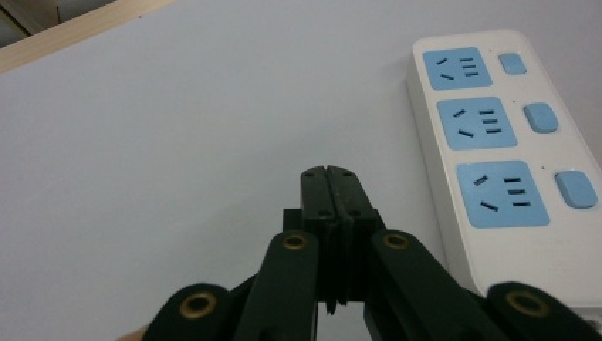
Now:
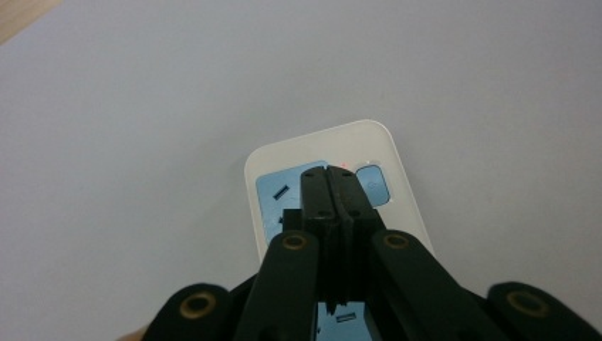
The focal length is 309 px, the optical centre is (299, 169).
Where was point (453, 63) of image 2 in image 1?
[567, 23]
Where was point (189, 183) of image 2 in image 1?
[349, 74]
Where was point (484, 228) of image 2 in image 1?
[595, 124]
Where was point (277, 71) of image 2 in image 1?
[420, 17]
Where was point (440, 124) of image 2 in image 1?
[555, 59]
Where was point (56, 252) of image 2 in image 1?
[241, 104]
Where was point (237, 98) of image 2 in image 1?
[388, 30]
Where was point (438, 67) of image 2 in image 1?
[553, 25]
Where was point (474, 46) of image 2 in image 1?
[586, 14]
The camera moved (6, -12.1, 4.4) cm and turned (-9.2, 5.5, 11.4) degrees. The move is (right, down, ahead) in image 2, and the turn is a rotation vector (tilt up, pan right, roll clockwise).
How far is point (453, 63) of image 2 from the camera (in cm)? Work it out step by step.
Same point in image 1: (567, 23)
Lens distortion: small
With the camera's turn undone = (567, 23) rotated by (9.2, -5.5, -11.4) degrees = (505, -80)
Disparity in y = -80 - 63 = -143 px
Pixels from centre = -80 - 169 = -249 px
Depth = (focal length × move down - pixels from centre × move ahead) / disparity = (309 × (-12.1) - (-249) × 4.4) / (-143) = (-3738.9 - (-1095.6)) / (-143) = -2643.3 / (-143) = 18.5 cm
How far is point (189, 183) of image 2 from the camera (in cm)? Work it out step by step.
Same point in image 1: (349, 74)
Lens distortion: small
With the camera's turn undone = (349, 74) rotated by (9.2, -5.5, -11.4) degrees = (295, 12)
Disparity in y = 12 - 183 = -171 px
Pixels from centre = 12 - 169 = -157 px
Depth = (focal length × move down - pixels from centre × move ahead) / disparity = (309 × (-12.1) - (-157) × 4.4) / (-171) = (-3738.9 - (-690.8)) / (-171) = -3048.1 / (-171) = 17.8 cm
